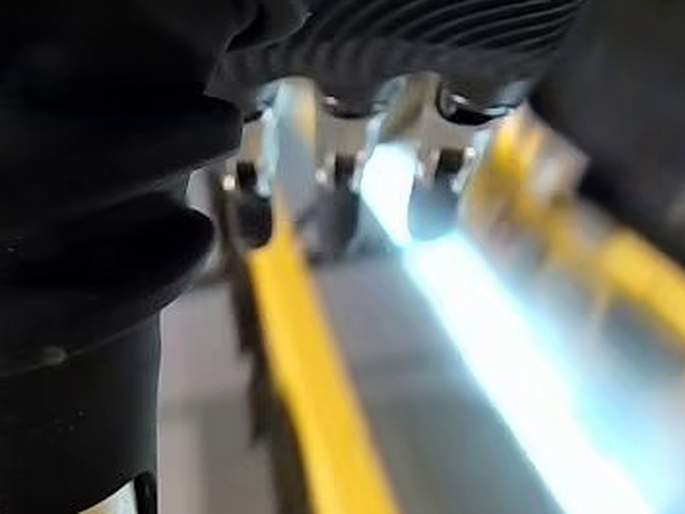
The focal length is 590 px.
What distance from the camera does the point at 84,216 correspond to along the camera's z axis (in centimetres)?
6.1

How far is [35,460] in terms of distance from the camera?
0.065 meters

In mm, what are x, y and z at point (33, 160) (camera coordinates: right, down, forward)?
(-28, -9, 50)

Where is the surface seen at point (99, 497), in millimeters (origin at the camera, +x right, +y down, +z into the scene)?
(-33, 33, 75)

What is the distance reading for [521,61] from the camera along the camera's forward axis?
11.1cm

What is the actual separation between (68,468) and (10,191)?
39 millimetres

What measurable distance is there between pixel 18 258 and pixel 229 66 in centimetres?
5.1

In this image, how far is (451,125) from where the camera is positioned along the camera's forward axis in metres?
0.164

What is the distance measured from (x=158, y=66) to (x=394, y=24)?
4.5cm

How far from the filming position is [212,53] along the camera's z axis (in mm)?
66

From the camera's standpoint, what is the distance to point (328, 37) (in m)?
0.093

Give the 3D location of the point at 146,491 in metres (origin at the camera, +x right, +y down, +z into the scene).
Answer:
(-0.030, 0.036, 0.085)

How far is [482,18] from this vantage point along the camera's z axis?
0.314ft

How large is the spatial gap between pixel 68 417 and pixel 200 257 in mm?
26

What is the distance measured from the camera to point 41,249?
57 mm

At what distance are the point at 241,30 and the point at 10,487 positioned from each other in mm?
62

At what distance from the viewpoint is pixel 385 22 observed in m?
0.092
